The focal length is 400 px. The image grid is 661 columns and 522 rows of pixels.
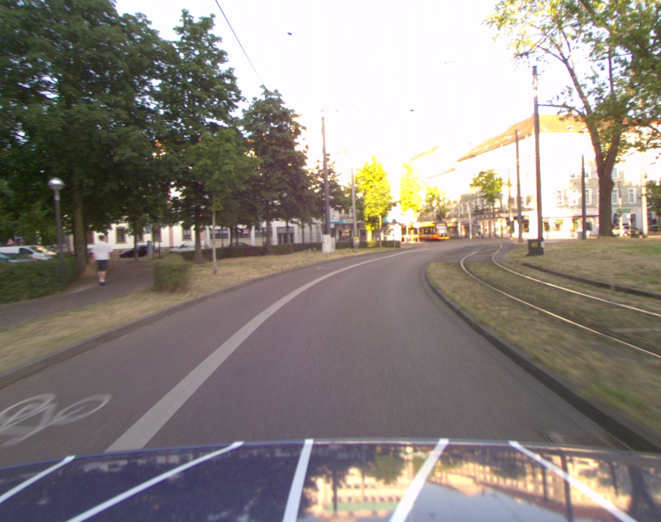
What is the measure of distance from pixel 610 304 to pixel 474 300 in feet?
8.45

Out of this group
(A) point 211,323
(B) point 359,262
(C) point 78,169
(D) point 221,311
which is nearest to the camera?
(A) point 211,323

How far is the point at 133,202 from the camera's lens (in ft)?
71.4

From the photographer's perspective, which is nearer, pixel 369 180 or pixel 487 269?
pixel 487 269

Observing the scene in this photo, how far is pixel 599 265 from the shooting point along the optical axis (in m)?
13.6

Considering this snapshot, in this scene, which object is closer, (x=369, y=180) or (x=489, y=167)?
(x=369, y=180)

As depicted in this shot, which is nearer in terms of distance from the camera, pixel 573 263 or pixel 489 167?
pixel 573 263

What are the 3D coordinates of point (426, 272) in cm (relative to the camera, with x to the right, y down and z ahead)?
(377, 44, 1618)

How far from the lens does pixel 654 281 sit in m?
9.88

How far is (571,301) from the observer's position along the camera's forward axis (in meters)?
8.89

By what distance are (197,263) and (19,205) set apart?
876 cm

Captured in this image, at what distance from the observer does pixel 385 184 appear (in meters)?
45.0

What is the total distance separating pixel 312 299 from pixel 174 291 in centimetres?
360

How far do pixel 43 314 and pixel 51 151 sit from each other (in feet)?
29.7

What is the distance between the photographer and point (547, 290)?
35.6 ft

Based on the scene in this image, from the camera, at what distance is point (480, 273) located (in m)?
15.1

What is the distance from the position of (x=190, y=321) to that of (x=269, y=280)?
6759mm

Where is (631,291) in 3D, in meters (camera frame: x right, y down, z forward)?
(6.52, 0.64, 9.10)

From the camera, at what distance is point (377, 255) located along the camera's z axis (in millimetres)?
29669

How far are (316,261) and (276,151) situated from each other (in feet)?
26.6

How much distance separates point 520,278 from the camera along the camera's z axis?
13.2 metres

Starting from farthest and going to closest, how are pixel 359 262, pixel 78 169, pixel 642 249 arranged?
1. pixel 359 262
2. pixel 642 249
3. pixel 78 169

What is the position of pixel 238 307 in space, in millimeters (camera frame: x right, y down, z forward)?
(-2181, 1083, 9291)
